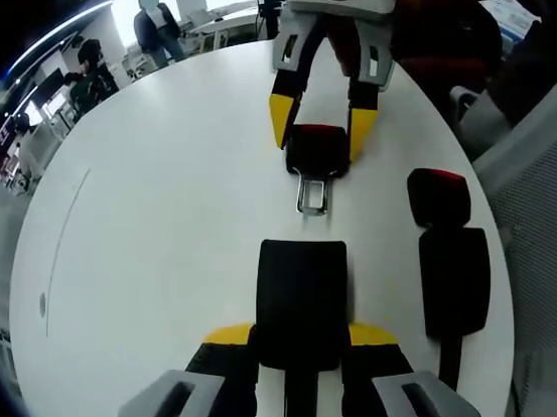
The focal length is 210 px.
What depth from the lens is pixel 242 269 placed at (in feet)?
0.496

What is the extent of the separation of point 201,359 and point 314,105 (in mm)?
264

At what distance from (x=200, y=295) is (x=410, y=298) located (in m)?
0.156

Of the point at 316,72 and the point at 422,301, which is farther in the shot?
the point at 316,72

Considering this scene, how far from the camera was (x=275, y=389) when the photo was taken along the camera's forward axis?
0.105 metres

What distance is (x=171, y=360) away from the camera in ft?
0.394

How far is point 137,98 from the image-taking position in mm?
368

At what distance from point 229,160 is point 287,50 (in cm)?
11.8

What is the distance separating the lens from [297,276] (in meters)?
0.104

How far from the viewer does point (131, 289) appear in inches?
5.99

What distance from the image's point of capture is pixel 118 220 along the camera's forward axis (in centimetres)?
19.3

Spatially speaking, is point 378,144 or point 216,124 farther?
point 216,124

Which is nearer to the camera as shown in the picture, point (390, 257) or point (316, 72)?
point (390, 257)

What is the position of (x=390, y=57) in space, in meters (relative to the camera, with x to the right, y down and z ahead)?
(0.084, -0.122, 0.120)

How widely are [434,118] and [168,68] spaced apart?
2.027 ft

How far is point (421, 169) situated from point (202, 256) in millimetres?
191

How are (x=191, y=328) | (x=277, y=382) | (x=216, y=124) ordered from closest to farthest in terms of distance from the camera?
(x=277, y=382) → (x=191, y=328) → (x=216, y=124)

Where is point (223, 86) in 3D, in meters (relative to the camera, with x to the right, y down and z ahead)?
(-0.093, -0.199, 0.299)

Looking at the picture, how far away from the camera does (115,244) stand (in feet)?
0.585

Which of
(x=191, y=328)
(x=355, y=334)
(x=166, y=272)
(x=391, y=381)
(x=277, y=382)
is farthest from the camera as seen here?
(x=166, y=272)

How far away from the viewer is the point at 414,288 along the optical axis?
0.125 m

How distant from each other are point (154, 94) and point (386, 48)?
1.422 ft

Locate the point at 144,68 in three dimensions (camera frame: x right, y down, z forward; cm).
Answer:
(-231.0, -236.0, 249.5)
